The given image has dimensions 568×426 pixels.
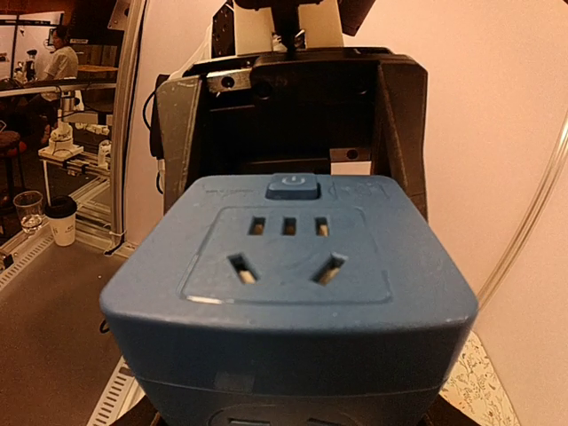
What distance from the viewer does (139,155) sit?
62.9 cm

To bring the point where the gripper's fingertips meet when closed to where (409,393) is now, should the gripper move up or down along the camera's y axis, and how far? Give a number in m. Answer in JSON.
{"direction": "up", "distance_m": 0.022}

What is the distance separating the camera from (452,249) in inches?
27.06

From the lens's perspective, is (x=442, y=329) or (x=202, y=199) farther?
(x=202, y=199)

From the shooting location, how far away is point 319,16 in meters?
0.142

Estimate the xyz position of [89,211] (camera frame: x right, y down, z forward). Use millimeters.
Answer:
(-595, 1, 787)

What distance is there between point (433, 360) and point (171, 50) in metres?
0.657

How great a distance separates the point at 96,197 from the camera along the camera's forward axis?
2.845ft

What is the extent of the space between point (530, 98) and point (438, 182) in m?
0.318

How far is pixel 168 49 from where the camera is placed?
53.0cm

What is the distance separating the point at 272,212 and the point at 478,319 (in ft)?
3.116

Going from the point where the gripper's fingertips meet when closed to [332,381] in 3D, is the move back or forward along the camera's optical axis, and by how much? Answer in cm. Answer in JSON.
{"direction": "back", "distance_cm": 5.4}

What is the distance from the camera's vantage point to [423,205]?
8.2 cm

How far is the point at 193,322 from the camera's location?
0.036 meters

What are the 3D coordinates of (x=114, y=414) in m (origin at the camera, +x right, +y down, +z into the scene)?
(-0.265, 0.314, 0.343)

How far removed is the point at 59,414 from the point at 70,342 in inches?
5.89

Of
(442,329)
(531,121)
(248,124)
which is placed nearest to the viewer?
(442,329)

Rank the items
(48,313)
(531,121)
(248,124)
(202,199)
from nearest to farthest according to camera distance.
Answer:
1. (202,199)
2. (248,124)
3. (48,313)
4. (531,121)

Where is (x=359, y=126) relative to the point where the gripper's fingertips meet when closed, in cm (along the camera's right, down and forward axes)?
(3.0, -8.8, 2.9)

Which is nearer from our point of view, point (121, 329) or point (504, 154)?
point (121, 329)

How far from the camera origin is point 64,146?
995mm

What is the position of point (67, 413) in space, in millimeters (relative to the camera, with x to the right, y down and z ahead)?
(-337, 311, 308)

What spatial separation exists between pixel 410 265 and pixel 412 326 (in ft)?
0.038

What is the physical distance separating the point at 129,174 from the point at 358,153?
25.94 inches

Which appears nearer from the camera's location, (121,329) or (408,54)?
(121,329)

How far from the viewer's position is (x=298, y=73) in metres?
0.109

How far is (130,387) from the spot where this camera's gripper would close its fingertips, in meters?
0.460
